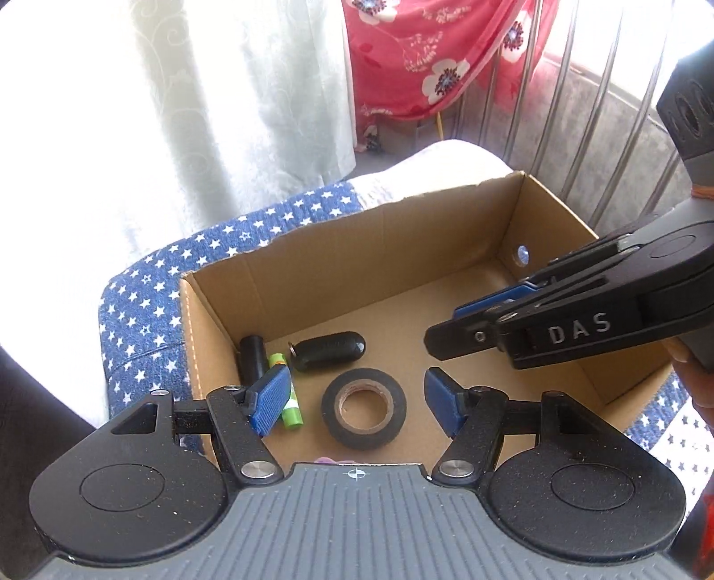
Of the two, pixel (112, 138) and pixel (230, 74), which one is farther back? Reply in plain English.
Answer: That's pixel (230, 74).
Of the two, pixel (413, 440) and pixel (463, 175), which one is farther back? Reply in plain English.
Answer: That's pixel (463, 175).
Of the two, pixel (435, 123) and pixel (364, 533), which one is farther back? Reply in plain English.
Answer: That's pixel (435, 123).
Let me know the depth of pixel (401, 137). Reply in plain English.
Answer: Approximately 1.320 metres.
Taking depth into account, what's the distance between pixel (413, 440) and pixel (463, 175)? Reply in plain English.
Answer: Close to 0.392 metres.
